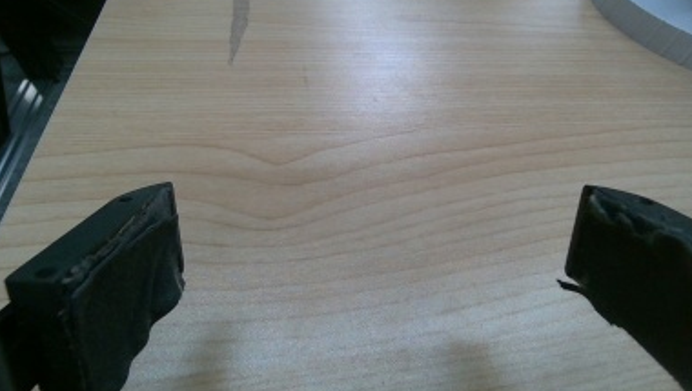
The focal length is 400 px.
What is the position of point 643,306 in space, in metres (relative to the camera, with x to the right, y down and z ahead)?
(0.056, 0.021, 0.076)

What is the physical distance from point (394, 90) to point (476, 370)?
12.5cm

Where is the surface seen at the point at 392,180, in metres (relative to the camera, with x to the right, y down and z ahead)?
(0.018, -0.006, 0.152)

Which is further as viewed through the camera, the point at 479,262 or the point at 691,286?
the point at 479,262

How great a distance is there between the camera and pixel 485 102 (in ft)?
0.61

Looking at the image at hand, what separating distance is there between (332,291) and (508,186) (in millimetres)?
82

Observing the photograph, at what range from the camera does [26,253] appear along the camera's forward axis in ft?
0.40

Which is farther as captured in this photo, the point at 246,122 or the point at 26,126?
the point at 26,126

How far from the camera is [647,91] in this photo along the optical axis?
0.664ft

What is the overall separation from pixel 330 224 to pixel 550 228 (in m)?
0.08

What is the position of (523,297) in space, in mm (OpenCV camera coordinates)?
(56, 32, 127)

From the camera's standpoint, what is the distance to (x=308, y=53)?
0.20 m

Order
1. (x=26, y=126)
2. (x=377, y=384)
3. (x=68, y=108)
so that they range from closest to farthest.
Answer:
(x=377, y=384)
(x=68, y=108)
(x=26, y=126)

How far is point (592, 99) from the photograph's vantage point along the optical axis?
0.641ft

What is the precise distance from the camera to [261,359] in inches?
4.27

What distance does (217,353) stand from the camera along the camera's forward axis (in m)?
0.11

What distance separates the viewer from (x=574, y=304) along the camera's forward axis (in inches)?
5.01

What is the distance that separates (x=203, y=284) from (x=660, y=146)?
19.7 cm

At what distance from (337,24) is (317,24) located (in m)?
0.01

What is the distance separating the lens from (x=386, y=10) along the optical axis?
233 mm

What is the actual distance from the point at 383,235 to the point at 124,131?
0.11 metres

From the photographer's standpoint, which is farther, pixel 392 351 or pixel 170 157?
pixel 170 157

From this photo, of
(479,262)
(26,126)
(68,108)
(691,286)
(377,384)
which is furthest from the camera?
(26,126)
